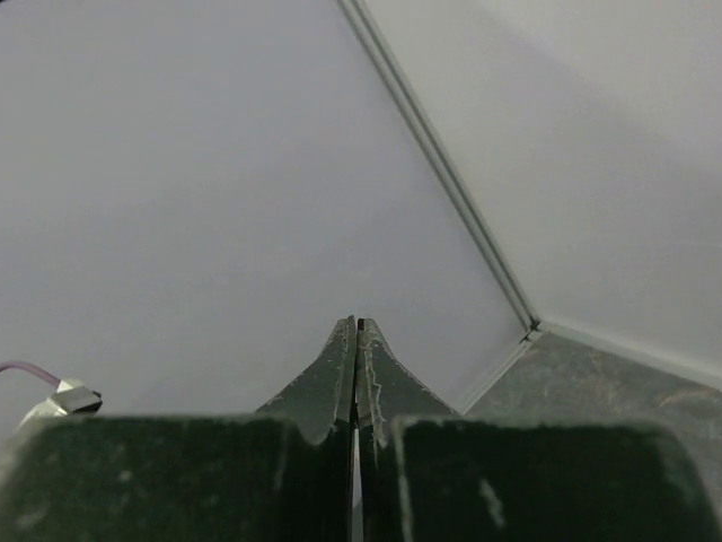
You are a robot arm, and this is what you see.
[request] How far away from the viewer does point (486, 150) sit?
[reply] 79.8 cm
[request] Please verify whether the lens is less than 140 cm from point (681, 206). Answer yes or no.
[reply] yes
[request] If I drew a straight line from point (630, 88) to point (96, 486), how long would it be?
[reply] 62.7 cm
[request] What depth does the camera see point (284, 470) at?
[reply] 3.6 cm
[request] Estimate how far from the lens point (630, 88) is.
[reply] 53.1 cm
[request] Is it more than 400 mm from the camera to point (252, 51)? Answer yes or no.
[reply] yes
